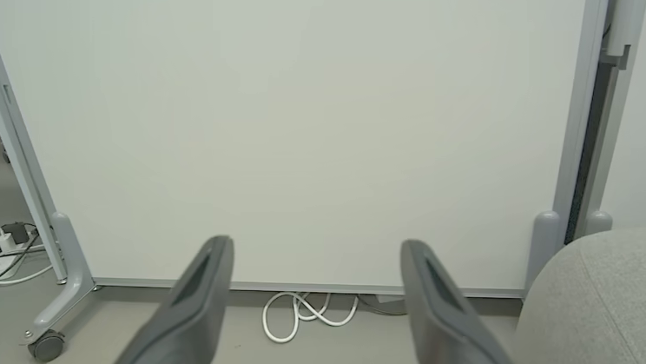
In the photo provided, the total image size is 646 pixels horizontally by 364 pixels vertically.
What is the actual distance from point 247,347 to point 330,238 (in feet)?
0.878

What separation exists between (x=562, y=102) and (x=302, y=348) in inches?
23.87

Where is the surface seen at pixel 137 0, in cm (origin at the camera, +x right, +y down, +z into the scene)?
(-29.4, -28.5, 69.6)

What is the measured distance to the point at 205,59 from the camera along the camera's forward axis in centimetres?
71.3

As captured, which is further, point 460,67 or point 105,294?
point 105,294

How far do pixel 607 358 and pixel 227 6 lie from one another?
2.151 ft

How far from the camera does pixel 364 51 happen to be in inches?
26.34

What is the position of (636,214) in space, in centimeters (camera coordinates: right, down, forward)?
(51.6, 5.2, 68.8)

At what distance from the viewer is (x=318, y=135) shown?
72.9 cm

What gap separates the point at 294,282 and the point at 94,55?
54.8 cm

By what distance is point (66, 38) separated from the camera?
0.738 meters

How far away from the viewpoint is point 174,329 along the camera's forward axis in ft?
0.246

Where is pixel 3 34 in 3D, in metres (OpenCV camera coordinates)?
(-0.560, -0.259, 0.753)

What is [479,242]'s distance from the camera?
75.2 cm

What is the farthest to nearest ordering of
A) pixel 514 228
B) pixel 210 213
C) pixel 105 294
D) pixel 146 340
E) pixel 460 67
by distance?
pixel 105 294
pixel 210 213
pixel 514 228
pixel 460 67
pixel 146 340

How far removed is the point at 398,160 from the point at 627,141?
1.137 feet

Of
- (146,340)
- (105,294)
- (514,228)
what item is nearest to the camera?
(146,340)

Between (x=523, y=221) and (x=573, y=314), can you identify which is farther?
(x=523, y=221)

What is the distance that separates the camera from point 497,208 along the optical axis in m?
0.724

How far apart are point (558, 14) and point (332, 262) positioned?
539 mm

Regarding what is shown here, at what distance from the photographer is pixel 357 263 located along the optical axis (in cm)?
81.0

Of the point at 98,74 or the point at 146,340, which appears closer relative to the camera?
the point at 146,340

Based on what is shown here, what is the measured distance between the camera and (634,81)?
0.620 meters
